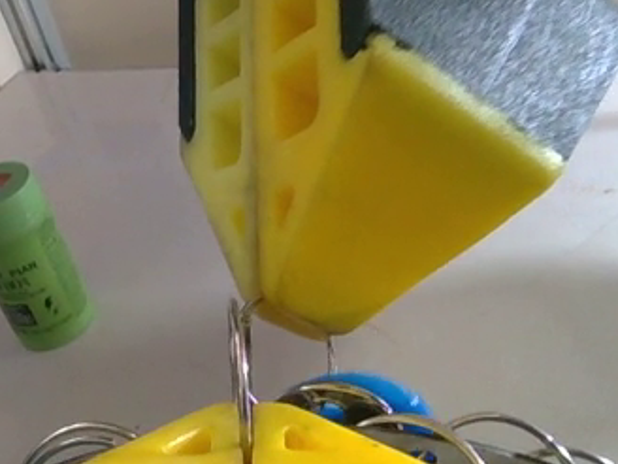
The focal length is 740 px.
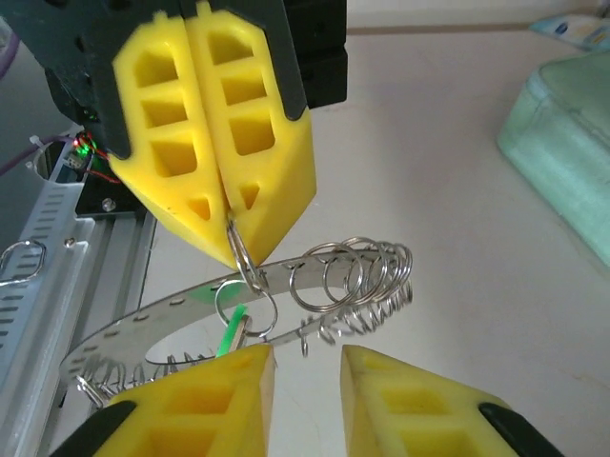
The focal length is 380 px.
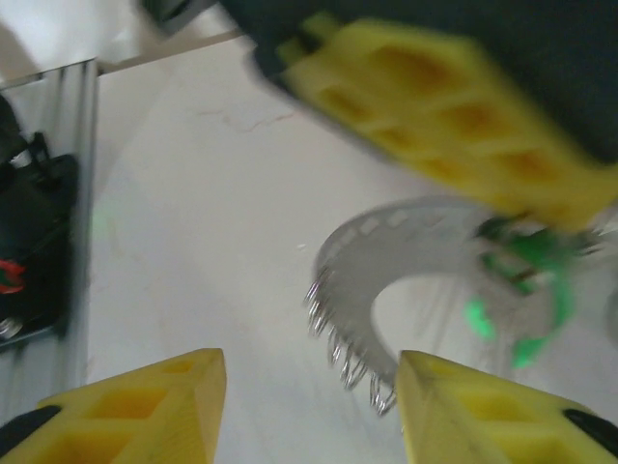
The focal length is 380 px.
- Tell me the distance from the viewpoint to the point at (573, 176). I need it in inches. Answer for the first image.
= 19.2
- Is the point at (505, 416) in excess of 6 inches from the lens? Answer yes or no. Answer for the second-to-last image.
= No
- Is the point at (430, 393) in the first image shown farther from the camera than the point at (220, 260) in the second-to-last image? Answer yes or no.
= Yes
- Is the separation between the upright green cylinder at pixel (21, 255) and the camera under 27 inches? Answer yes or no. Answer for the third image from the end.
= Yes
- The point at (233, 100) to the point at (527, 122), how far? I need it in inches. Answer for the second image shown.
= 15.5
